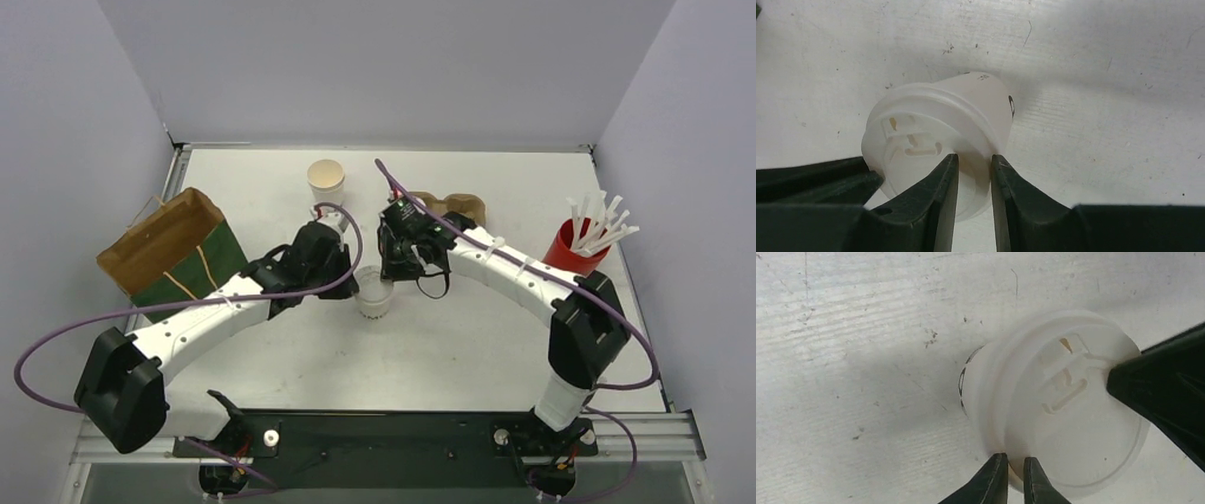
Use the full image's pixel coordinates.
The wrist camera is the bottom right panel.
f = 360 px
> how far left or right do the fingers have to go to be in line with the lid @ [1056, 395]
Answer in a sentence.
The horizontal offset in the image from the tool tip to the lid @ [1056, 395] is 0.017 m to the right.
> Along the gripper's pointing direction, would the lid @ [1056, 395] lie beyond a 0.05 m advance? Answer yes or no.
no
